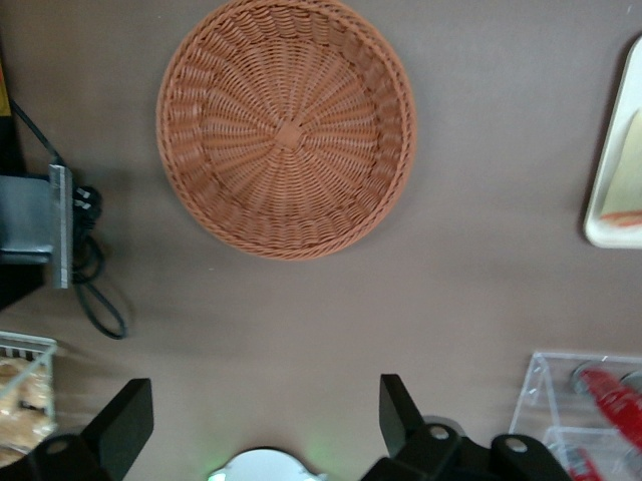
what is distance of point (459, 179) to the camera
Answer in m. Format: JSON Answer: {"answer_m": 0.508}
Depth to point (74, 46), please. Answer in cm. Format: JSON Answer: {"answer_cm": 46.0}
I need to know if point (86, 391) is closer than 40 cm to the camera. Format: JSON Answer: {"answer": false}
